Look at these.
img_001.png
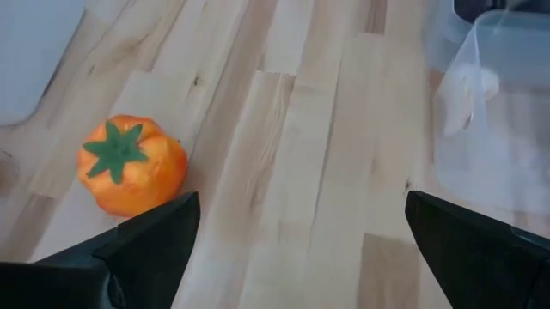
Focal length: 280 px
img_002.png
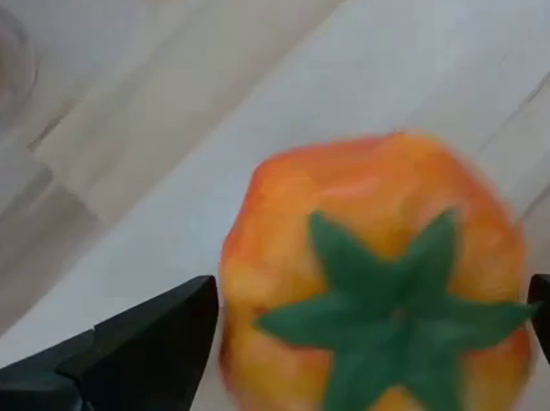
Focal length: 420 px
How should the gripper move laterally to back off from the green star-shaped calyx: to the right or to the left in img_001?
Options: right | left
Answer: right
